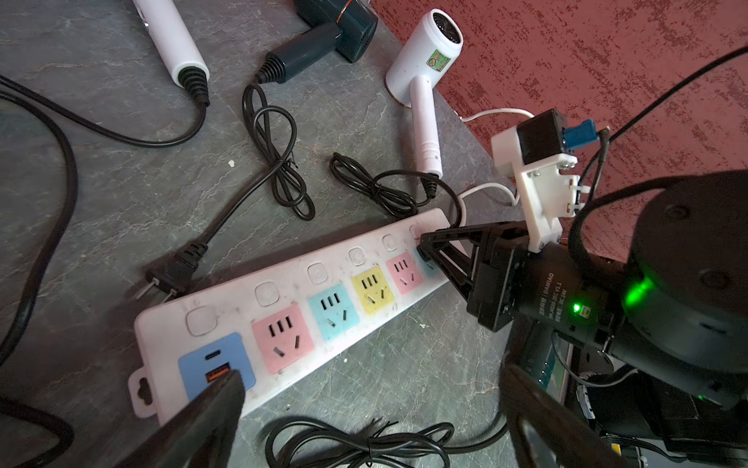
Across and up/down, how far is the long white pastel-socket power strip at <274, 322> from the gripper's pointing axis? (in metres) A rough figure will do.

0.07 metres to the left, then 0.05 metres down.

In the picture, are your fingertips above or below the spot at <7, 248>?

Below.

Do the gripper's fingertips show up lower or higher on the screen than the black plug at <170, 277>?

Lower.

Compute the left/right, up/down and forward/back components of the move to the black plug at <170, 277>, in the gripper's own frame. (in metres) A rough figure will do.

0.14 metres to the left, then 0.02 metres down, then 0.09 metres forward.

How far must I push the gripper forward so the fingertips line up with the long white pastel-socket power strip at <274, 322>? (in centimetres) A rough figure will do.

8 centimetres.

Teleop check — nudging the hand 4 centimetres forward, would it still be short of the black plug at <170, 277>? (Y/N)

Y.

